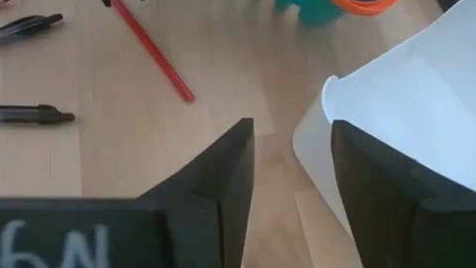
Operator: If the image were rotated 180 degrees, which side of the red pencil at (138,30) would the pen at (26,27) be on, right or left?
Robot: Right.
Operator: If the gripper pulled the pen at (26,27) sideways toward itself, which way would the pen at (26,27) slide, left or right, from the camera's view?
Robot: Right.
